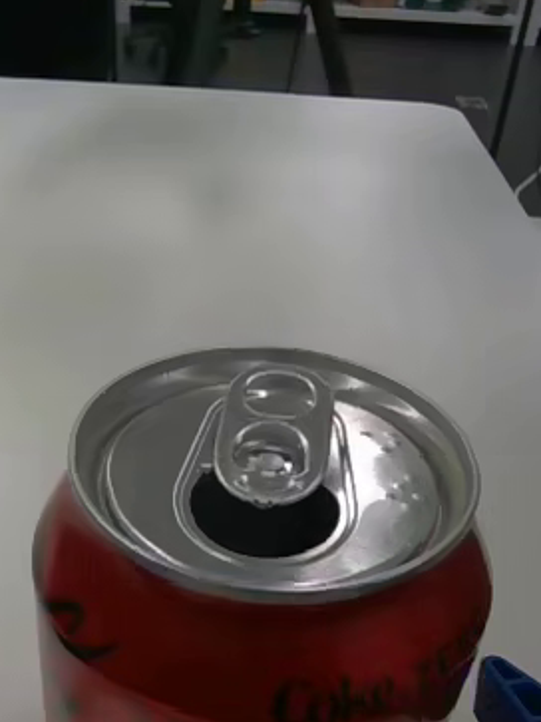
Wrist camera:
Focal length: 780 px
Between the point at x=394, y=472 and the can at x=261, y=695, how far is it (millimeters)? A rough figure will do. about 37 mm
Compute the depth of the point at x=120, y=589 in camera coordinates. Measure in millimeters. A rough figure will do. about 93 mm
Which is the more faraway one, the point at x=394, y=472 or the can at x=261, y=695? the point at x=394, y=472
In terms of distance from the camera, by what margin does the point at x=488, y=98 exceed the point at x=203, y=26 (millimeters)? A rough figure will do. about 2947 mm
Estimate depth: the point at x=215, y=414. Measure in millimeters. A rough figure will do. about 117 mm
Depth of the point at x=293, y=404 from the viewer (millimeters)? A rough figure will do. about 119 mm
Depth of the point at x=239, y=378 from the viewer (millimeters)? A rough figure will do. about 119 mm
